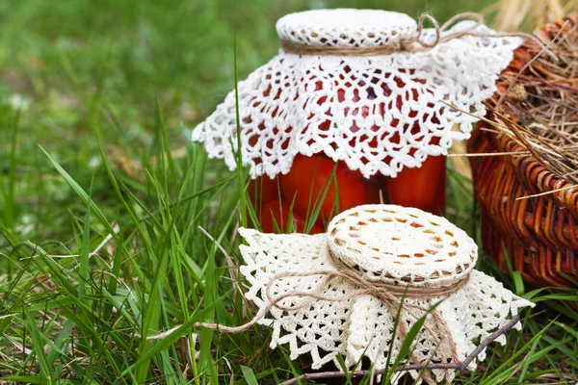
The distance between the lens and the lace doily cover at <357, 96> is 63.6 cm.
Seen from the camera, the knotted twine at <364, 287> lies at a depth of 55.2 cm.
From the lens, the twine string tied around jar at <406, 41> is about 65.1 cm away.
